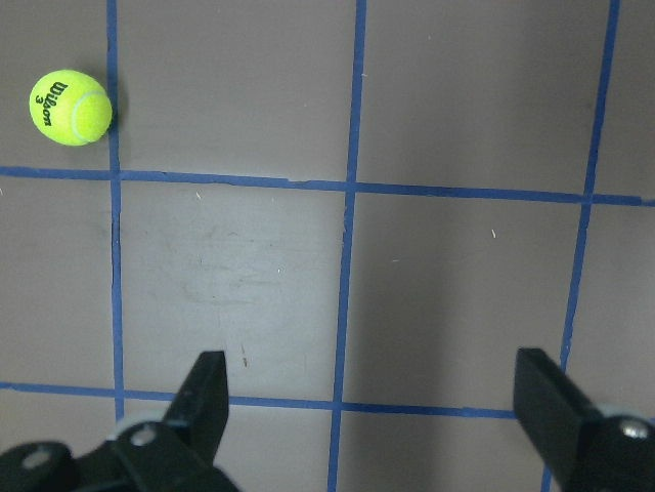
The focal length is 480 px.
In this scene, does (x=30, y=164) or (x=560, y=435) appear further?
(x=30, y=164)

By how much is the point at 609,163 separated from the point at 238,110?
0.369m

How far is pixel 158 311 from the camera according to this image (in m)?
0.502

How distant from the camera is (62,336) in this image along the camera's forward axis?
0.508 metres

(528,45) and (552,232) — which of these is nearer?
(528,45)

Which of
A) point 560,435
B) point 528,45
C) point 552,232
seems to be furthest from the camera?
point 552,232

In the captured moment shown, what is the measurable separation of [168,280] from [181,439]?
41.3 cm

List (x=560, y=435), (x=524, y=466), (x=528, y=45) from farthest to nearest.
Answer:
(x=524, y=466) > (x=528, y=45) > (x=560, y=435)

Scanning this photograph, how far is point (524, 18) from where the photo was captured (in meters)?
0.451

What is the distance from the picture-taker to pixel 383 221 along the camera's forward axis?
1.590 feet

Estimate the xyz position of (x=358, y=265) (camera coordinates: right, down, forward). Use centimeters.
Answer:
(2.3, 2.2, 49.2)

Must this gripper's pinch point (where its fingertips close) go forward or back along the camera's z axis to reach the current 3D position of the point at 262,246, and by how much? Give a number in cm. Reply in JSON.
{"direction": "forward", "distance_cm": 33.1}

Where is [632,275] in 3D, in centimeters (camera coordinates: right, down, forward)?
(30.6, 3.2, 49.2)

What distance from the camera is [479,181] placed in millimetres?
477

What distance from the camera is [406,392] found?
51.5cm

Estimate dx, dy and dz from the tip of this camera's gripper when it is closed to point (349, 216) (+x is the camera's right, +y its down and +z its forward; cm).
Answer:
(0.2, -6.7, 32.5)

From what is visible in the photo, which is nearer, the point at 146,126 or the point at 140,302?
the point at 146,126

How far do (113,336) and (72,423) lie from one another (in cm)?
11.4

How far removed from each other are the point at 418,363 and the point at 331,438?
127 millimetres

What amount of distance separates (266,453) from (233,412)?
6.0 centimetres

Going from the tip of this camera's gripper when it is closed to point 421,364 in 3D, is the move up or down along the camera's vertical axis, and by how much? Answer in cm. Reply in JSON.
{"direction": "down", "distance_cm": 8.9}

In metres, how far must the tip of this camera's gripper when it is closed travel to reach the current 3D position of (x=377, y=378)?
0.370

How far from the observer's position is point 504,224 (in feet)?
1.588

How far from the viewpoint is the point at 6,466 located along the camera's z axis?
0.295 ft

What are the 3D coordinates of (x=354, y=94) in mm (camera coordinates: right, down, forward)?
(18, -145, 464)

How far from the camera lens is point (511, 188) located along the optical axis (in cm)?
47.8

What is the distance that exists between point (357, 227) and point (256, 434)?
0.833 feet
